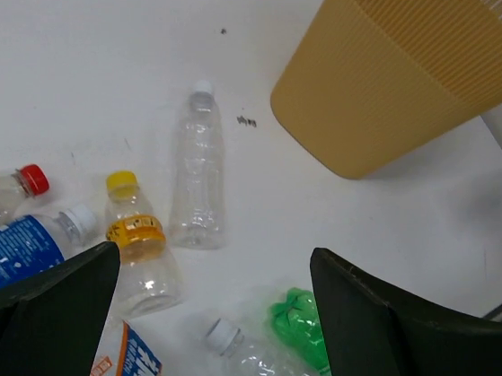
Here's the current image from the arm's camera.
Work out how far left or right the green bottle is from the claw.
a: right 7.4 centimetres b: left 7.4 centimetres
a
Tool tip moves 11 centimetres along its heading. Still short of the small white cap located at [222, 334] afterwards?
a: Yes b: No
b
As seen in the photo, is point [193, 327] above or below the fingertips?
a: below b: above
a
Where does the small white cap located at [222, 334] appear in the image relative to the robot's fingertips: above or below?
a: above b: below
b
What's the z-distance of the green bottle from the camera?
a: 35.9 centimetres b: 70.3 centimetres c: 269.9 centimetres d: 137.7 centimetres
a
